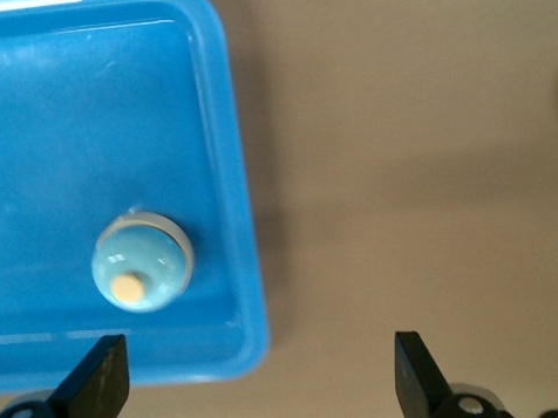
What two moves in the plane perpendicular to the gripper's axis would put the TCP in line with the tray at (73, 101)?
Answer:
The move is 0.121 metres to the left and 0.092 metres up.
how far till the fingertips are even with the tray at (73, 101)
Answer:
Approximately 0.124 metres.
